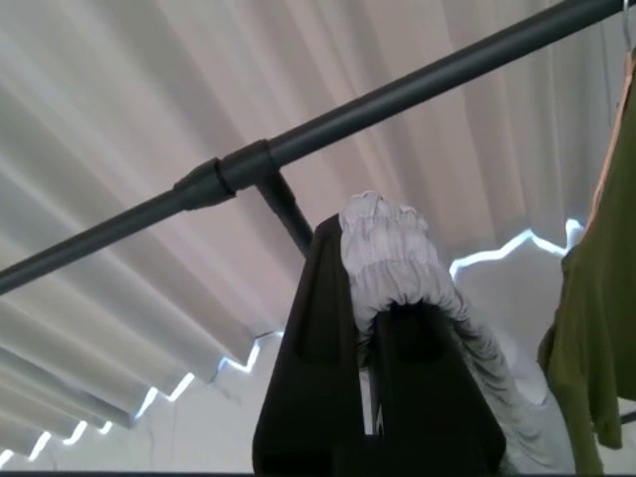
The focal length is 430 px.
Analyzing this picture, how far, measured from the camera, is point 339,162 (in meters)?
1.21

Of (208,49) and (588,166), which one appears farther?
(588,166)

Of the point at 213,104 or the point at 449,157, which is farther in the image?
the point at 449,157

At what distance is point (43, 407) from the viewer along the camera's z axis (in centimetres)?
160.4

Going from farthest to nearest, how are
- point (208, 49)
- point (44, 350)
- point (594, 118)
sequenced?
point (44, 350), point (594, 118), point (208, 49)

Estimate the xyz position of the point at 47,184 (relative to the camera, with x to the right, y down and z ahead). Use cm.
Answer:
(-67.6, -13.4, 105.5)

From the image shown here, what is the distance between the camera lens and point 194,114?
1.02 meters

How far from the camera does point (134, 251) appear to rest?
1.26 metres

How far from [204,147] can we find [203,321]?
0.67m

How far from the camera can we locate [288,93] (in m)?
1.04

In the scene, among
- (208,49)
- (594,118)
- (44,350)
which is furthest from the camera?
(44,350)

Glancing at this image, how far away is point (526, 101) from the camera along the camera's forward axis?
113.2cm

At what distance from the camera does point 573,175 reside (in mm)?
1305

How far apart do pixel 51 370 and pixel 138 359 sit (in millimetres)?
281

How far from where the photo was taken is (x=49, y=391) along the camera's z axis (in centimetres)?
149.8

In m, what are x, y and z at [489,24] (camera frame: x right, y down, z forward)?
(0.399, -0.498, 0.995)

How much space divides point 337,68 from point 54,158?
28.26 inches

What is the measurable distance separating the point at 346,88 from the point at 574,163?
0.74m

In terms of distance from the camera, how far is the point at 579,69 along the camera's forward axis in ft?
3.57

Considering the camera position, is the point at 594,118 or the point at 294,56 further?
the point at 594,118

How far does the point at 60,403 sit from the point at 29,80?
1.21 m

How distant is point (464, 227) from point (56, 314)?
1354 millimetres

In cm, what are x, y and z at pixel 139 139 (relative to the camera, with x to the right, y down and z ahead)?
(-43.6, -24.2, 104.3)
